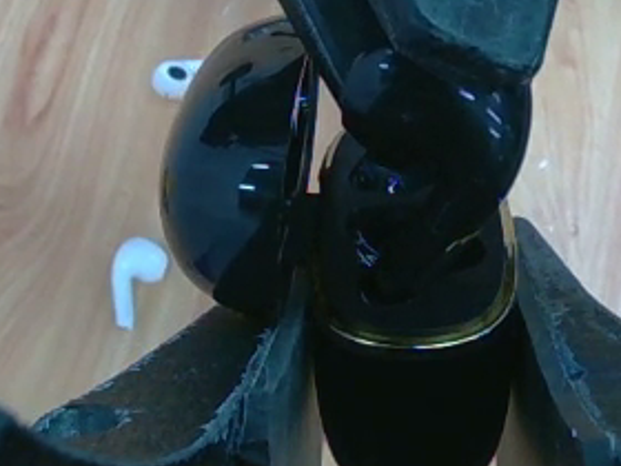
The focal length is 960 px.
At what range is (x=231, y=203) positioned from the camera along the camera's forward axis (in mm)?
95

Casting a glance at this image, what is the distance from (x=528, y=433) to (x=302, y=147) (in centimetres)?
4.0

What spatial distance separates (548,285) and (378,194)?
0.028 m

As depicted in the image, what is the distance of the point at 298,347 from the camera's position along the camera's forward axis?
0.102 meters

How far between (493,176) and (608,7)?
305 millimetres

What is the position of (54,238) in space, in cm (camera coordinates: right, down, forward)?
(-9.3, 0.1, 36.9)

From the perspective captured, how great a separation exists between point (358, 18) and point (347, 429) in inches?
1.79

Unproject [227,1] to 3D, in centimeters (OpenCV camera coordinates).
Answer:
(-3.3, -9.4, 38.6)

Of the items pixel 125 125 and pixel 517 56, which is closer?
pixel 517 56

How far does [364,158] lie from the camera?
98mm

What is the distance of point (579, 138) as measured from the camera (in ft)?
1.161

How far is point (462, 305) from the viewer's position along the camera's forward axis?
10.0cm

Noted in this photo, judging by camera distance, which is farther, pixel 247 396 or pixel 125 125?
pixel 125 125

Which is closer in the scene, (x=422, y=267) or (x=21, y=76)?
(x=422, y=267)

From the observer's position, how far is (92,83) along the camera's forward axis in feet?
1.260

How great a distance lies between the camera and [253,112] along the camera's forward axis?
101 millimetres

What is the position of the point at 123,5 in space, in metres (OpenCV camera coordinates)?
(-0.075, -0.092, 0.392)

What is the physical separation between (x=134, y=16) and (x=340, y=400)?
31.1 cm

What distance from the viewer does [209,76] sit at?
10.7 cm

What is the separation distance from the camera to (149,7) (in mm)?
390
